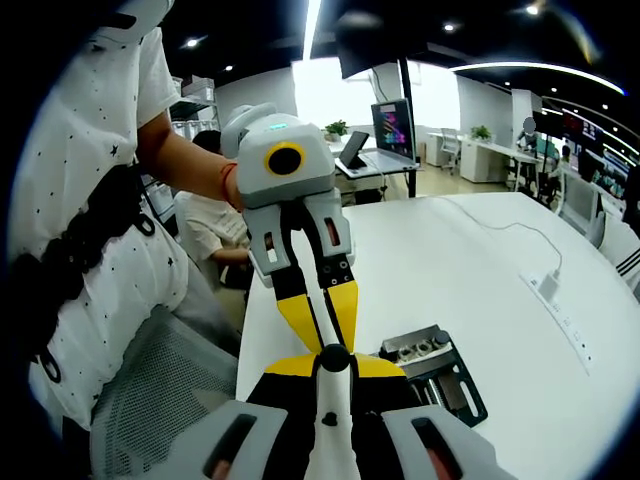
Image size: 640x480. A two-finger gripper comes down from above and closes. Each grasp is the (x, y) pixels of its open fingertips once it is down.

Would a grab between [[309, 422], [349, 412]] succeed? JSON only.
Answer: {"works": true}

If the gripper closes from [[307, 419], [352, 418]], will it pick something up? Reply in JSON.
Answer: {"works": true}

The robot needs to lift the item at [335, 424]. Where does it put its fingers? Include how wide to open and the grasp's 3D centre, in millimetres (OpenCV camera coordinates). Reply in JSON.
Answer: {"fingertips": [[316, 428], [344, 409]], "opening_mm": 43, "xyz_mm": [0, 200, 198]}

